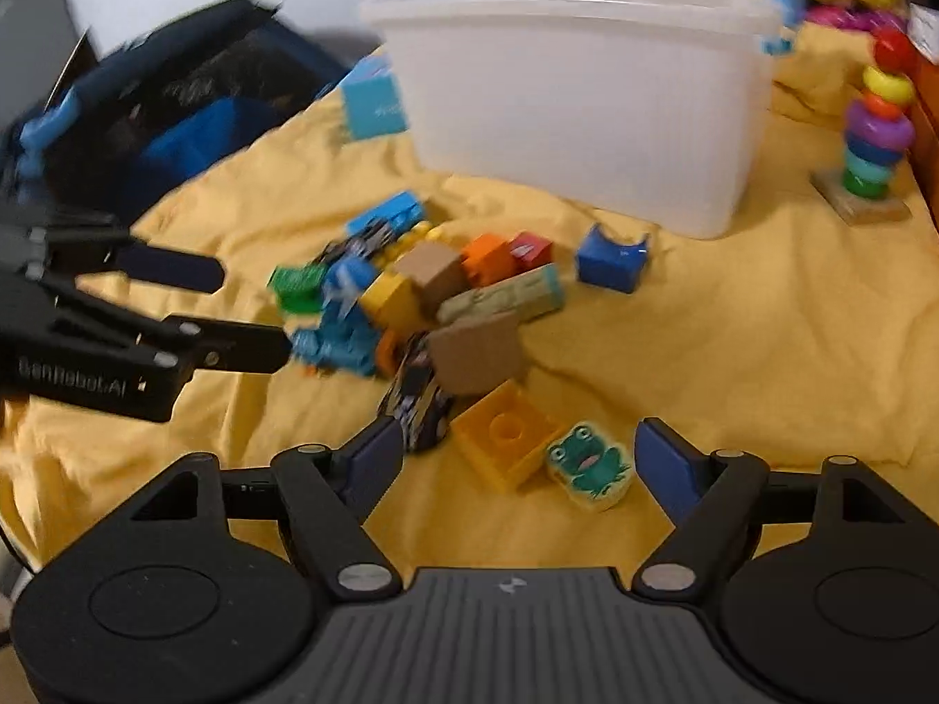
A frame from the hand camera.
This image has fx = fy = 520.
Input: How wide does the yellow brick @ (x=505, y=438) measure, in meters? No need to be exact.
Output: Approximately 0.04 m
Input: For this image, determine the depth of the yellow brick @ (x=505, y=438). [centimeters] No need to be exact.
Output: Approximately 20 cm
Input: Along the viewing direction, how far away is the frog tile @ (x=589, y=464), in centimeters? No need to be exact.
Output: Approximately 19 cm
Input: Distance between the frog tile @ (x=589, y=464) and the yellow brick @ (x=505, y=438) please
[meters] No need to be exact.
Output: Approximately 0.03 m
